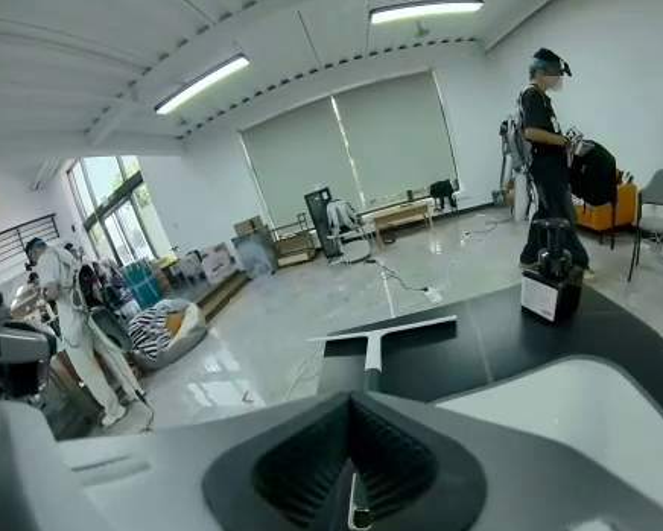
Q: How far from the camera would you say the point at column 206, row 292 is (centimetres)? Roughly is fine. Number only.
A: 351
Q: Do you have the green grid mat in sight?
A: nope
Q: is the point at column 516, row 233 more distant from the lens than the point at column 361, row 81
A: nope
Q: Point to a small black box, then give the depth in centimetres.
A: column 551, row 292, 23 centimetres
